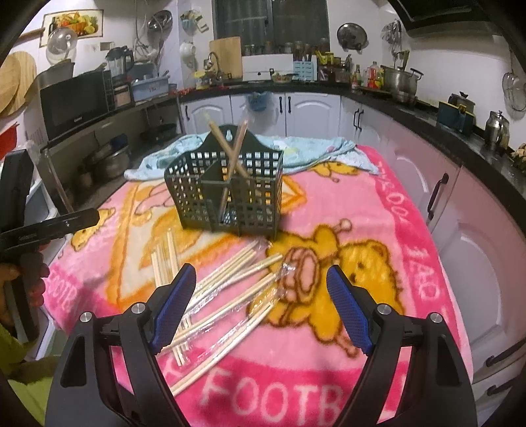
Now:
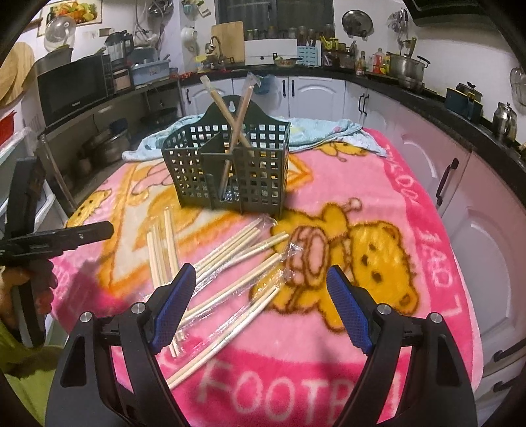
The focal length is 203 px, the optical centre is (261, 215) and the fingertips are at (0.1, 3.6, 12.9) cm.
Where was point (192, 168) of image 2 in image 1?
[192, 194]
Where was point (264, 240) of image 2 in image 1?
[260, 261]
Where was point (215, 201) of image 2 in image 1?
[214, 224]
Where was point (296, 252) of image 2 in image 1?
[289, 272]
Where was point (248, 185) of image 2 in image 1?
[245, 210]
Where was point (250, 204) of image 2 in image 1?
[247, 227]
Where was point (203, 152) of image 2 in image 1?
[203, 180]
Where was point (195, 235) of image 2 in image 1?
[196, 256]
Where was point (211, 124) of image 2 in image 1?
[210, 151]
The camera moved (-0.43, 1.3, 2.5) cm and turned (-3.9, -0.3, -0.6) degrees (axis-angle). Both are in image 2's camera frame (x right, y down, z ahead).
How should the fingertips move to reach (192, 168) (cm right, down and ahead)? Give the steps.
Match in image 1: (192, 194)
Lens distortion: too large to triangulate
Depth ≈ 26.9 cm
Right of the camera ≈ -9.7 cm
Down from the camera ≈ -6.6 cm
Offset = (right, down, depth) - fingertips = (-9.7, -6.6, 26.9) - (0.1, 3.6, 12.9) = (-9.8, -10.2, 14.0) cm
Between the fingers? no
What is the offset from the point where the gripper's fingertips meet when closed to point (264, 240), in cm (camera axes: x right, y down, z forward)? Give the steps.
Match in image 1: (260, 261)
Lens distortion: small
Corrected for the turn = (260, 261) rotated by (3.9, 0.3, 0.6) degrees = (261, 247)
Disparity in y = 247 - 240 = 7 px, too small to triangulate
Depth ≈ 25.7 cm
Right of the camera = (x - centre x) * depth / focal length = (264 - 261) * 25.7 / 203 = 0.4 cm
Down from the camera = (y - centre y) * depth / focal length = (240 - 215) * 25.7 / 203 = 3.2 cm
Offset = (right, down, depth) - fingertips = (0.4, 3.2, 25.7) - (0.1, 3.6, 12.9) = (0.3, -0.4, 12.8) cm
Between the fingers? no
